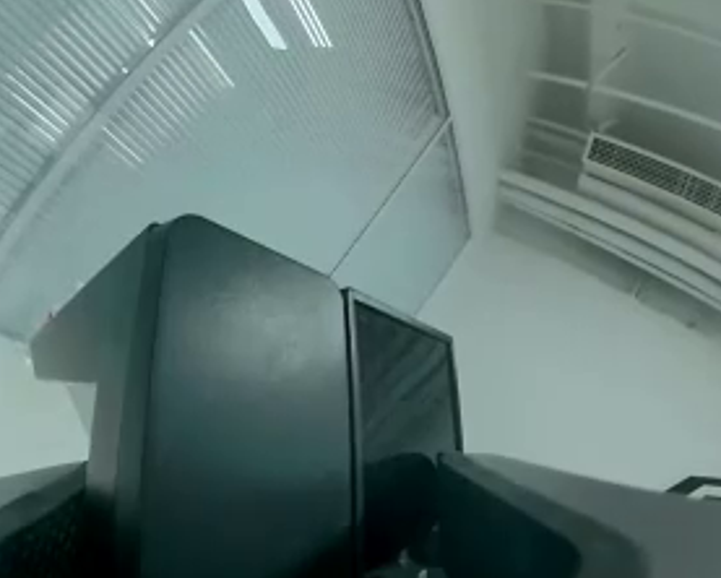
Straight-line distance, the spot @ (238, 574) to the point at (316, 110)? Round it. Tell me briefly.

roughly 125 centimeters

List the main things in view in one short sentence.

There is a large dark casing, a dark framed panel beside it, a glass partition, a white wall, and a ceiling with a vent.

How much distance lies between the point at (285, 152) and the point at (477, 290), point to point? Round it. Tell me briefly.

~179 centimeters

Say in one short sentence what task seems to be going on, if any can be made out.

No clear task can be made out, as the camera is just looking up past a dark object towards the ceiling.

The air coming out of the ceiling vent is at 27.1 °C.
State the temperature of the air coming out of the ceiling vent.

27.1 °C

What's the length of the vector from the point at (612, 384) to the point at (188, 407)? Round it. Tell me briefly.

Straight line: 266 centimeters.

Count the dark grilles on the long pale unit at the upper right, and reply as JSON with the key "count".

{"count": 1}

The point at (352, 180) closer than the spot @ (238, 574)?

No

